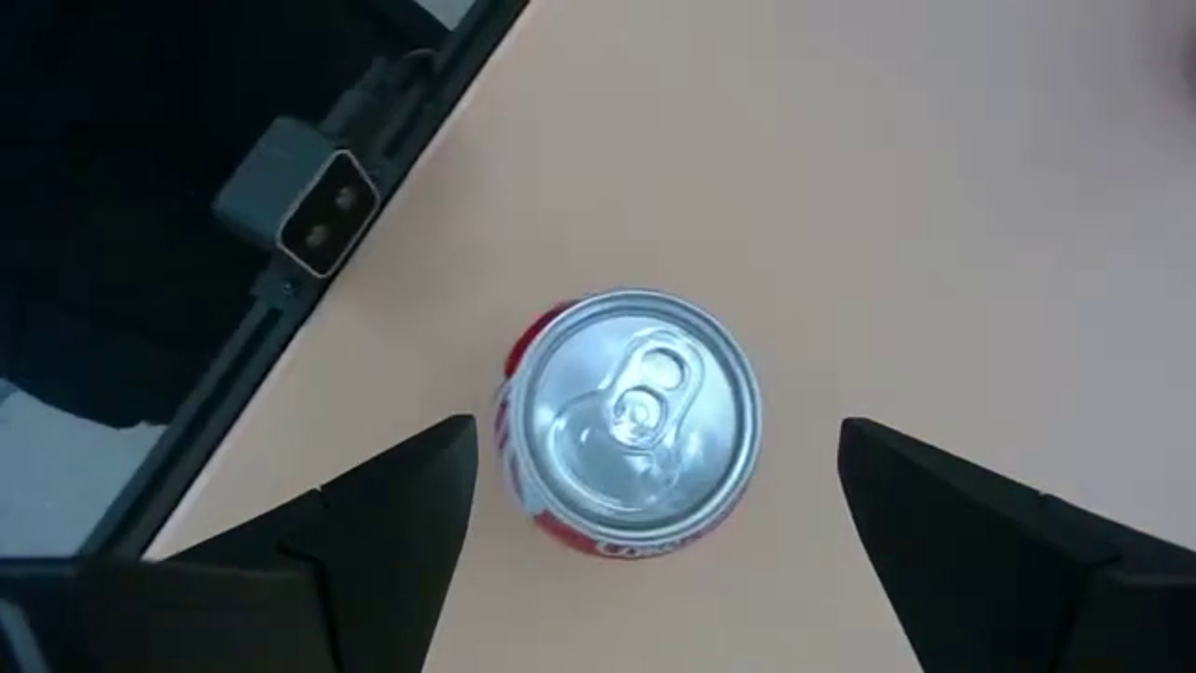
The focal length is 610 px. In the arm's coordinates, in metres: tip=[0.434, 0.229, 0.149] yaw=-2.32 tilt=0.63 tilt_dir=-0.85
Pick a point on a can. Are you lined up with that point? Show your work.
Can: pixel (628, 393)
Spot straight below the gripper: (648, 450)
Error right in the image ≈ -0.005 m
Error up in the image ≈ 0.012 m
Image right, in the arm's axes = (cos(yaw), sin(yaw)) = (cos(-2.32), sin(-2.32)) = (-0.681, -0.732)
Image up, in the arm's axes = (-sin(yaw), cos(yaw)) = (0.732, -0.681)
Move = error right × image right + error up × image up = -0.005 × (-0.681, -0.732) + 0.012 × (0.732, -0.681) = (0.012, -0.005) m
Target = tip + move = (0.434, 0.229) + (0.012, -0.005) = (0.446, 0.224) m
Distance to move = √(0.012² + (-0.005)²) = 0.013 m
Lined up (within 0.02 m)? 0.013 < 0.02, so yes
